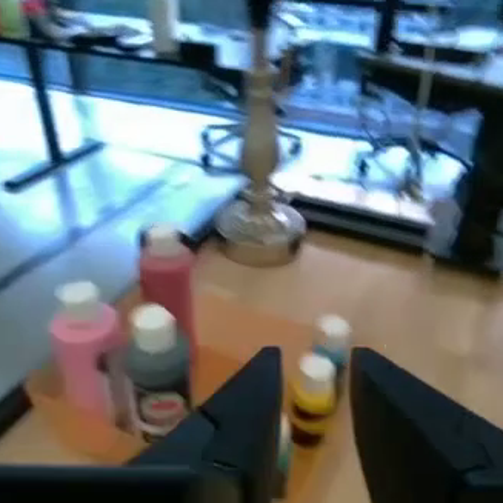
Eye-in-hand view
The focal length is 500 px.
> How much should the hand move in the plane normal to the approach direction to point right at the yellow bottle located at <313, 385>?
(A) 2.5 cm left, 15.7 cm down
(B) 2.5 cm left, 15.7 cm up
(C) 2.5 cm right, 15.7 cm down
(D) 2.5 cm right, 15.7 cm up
C
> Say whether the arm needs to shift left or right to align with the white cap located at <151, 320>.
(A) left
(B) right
A
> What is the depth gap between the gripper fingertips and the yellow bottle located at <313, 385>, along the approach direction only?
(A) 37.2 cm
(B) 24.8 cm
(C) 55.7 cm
B
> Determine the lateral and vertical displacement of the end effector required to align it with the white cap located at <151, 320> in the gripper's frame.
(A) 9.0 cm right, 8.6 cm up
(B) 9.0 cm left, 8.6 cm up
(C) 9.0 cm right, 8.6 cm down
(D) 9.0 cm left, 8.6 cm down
D
